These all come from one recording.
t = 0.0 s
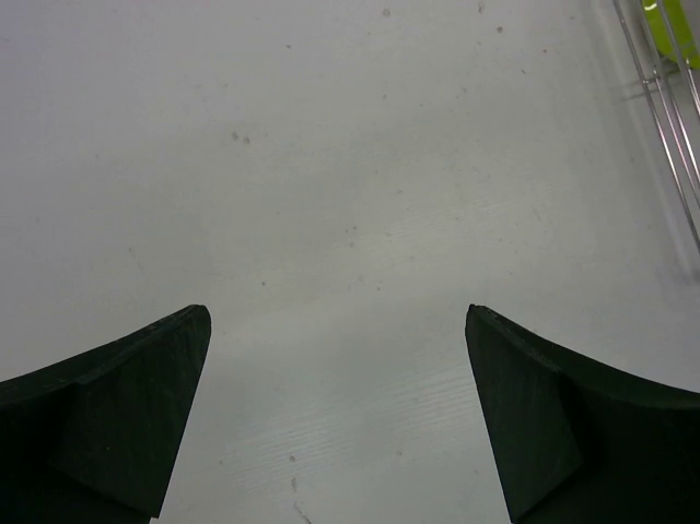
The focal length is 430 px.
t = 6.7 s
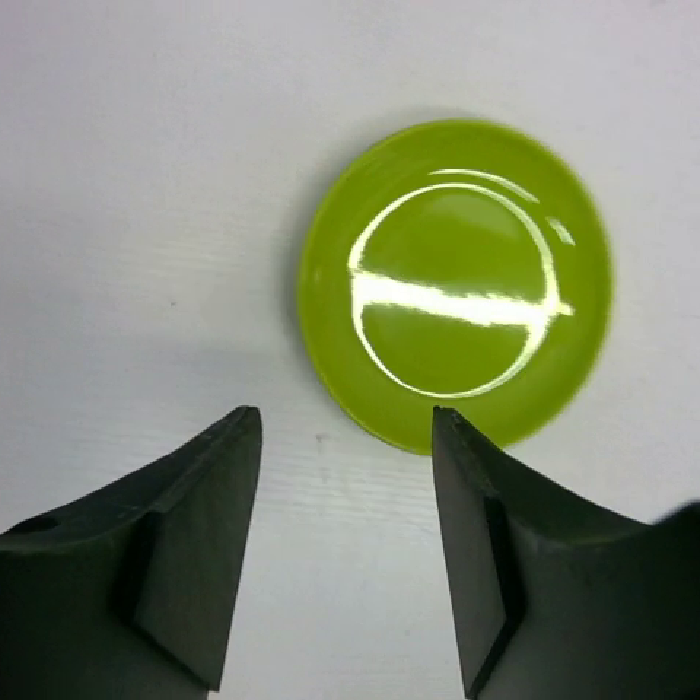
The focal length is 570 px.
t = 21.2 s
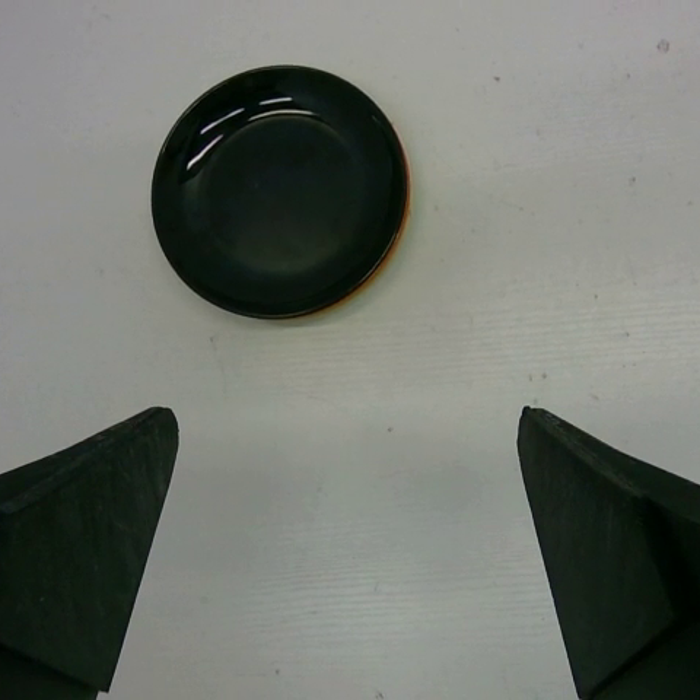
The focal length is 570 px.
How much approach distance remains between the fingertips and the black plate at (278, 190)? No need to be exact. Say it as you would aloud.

twenty-one centimetres

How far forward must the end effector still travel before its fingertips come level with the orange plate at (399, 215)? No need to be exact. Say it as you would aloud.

eighteen centimetres

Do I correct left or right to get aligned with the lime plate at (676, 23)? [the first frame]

right

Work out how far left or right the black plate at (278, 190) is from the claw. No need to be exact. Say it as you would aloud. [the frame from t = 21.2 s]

left: five centimetres

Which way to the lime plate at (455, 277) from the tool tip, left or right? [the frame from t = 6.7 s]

right

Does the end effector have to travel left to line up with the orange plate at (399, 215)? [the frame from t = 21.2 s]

no

